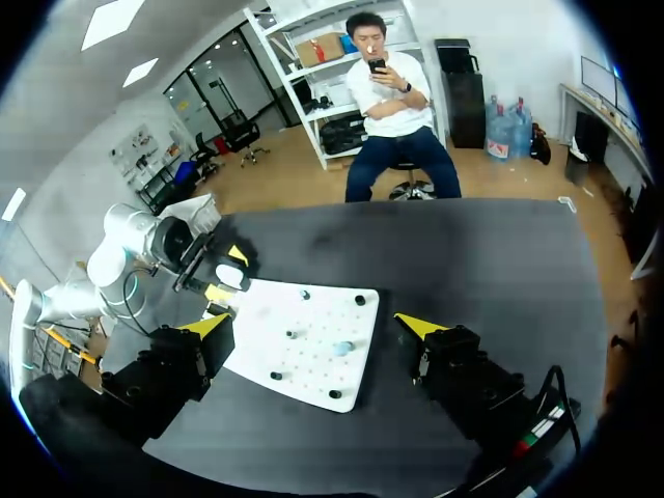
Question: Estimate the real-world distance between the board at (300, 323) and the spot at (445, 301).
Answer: 19.2 centimetres

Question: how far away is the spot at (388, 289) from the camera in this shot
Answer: 27.6 centimetres

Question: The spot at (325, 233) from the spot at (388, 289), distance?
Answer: 16.2 centimetres

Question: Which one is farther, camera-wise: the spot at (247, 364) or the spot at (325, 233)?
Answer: the spot at (325, 233)

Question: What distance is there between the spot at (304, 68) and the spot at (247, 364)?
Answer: 186.1 centimetres

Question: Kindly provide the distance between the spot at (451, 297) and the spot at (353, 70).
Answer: 128.4 centimetres

